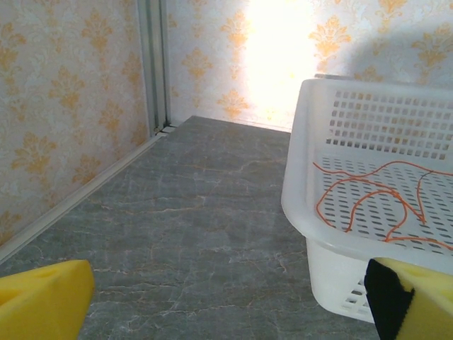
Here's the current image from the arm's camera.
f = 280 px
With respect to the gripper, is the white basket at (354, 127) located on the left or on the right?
right
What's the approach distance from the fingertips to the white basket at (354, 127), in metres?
0.333 metres
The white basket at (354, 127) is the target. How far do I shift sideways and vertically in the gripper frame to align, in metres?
0.190 metres right, then 0.049 metres down
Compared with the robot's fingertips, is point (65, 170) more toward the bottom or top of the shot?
top
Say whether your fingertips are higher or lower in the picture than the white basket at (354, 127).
lower
